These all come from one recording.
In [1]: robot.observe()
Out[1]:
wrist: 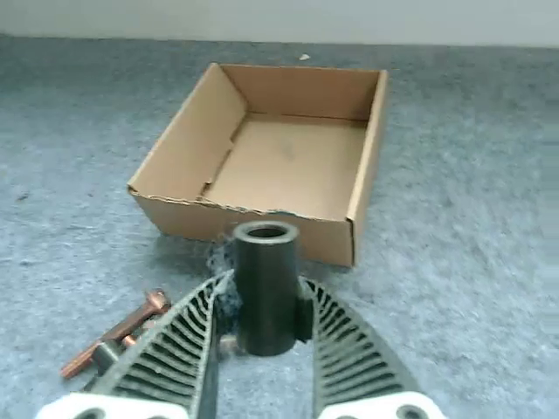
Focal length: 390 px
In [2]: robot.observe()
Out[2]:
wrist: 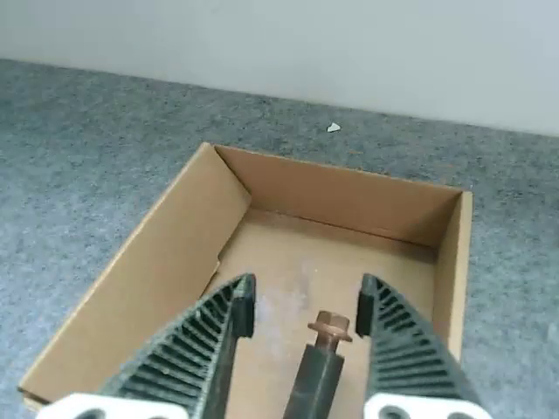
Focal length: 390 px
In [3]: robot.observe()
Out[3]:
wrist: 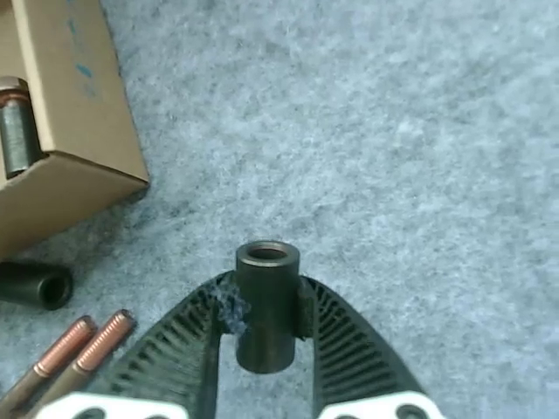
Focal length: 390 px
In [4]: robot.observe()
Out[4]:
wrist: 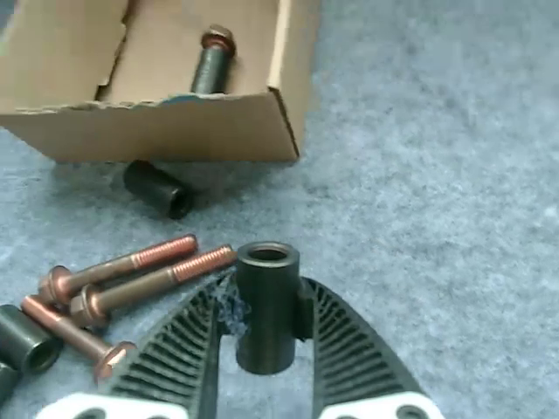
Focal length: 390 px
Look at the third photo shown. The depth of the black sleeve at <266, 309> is 10.8 centimetres.
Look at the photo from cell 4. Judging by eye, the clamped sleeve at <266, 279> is 10.5 centimetres from the camera.
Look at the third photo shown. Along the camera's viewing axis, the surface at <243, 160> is 16.3 centimetres out.
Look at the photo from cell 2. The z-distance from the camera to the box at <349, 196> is 22.6 centimetres.
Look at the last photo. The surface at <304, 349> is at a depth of 16.0 centimetres.
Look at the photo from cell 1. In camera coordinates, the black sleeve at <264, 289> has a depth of 10.5 centimetres.
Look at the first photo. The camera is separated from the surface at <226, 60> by 45.1 centimetres.
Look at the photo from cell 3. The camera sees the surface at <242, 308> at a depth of 11.0 centimetres.
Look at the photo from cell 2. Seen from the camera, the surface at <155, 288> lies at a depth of 19.7 centimetres.
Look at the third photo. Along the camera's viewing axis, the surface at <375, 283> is 13.9 centimetres out.
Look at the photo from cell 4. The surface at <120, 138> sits 19.7 centimetres from the camera.
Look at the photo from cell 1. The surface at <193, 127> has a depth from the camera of 31.4 centimetres.
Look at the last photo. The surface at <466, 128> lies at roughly 18.6 centimetres from the camera.
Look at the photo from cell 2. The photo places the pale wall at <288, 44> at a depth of 32.1 centimetres.
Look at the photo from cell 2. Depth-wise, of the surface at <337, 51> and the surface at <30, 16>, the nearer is the surface at <337, 51>.
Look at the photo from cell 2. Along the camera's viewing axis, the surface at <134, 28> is 36.8 centimetres out.
